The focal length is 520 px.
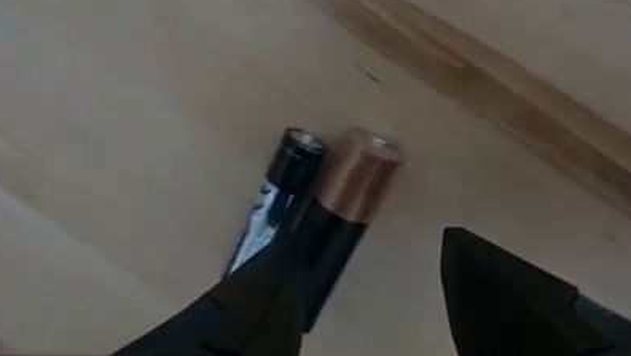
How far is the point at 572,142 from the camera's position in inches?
4.20

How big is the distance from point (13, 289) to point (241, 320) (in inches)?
4.47

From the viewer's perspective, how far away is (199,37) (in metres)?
0.12

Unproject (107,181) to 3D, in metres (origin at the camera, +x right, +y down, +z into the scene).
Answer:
(-0.053, 0.001, 0.132)

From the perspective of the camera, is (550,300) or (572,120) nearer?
(550,300)

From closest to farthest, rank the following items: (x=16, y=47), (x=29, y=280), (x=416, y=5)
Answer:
(x=416, y=5) < (x=16, y=47) < (x=29, y=280)

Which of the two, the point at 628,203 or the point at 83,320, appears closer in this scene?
the point at 628,203

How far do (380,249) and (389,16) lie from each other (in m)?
0.05

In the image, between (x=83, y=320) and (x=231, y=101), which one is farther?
(x=83, y=320)

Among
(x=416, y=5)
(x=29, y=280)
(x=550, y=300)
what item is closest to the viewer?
(x=550, y=300)

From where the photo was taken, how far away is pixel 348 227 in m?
0.11

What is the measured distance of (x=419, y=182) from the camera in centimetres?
11.5

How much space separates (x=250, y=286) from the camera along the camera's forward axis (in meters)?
0.08

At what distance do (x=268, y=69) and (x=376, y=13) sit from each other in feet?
0.09

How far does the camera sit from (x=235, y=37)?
0.12 m

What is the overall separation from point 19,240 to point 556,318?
5.36 inches

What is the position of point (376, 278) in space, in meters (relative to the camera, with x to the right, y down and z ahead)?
(0.015, 0.024, 0.125)

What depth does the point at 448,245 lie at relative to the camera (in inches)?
3.99

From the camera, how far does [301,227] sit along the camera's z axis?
11.4 cm

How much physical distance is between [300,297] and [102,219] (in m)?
0.07

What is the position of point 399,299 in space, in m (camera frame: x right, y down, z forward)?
(0.020, 0.029, 0.126)

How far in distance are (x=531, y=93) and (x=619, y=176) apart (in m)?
0.03

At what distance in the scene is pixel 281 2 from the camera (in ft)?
0.36
